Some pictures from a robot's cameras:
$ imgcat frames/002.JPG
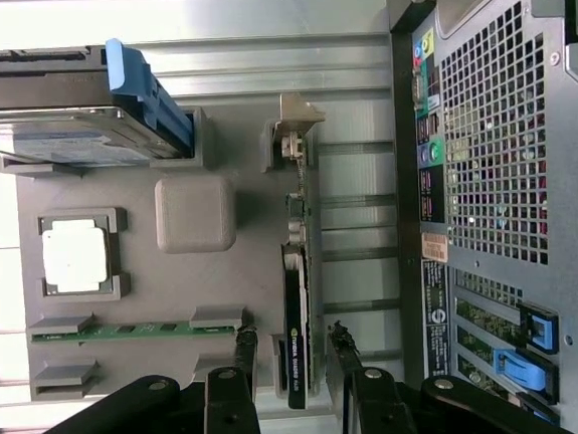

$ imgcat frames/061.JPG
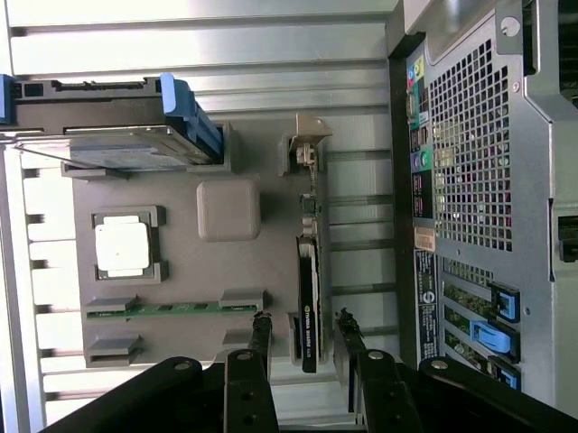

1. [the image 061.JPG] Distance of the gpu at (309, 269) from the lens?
Looks like 9.2 in.
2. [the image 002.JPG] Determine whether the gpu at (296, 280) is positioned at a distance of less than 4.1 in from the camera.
no
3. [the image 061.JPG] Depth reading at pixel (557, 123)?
Pixel (557, 123) sits about 5.8 in away.
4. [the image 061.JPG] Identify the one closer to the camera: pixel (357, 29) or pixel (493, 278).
Pixel (493, 278) sits closer.
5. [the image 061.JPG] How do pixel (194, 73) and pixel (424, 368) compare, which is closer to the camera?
Looks like pixel (424, 368).
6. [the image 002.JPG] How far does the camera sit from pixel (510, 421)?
Somewhere near 3.3 in.
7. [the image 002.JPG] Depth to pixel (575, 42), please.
5.8 in from the camera.
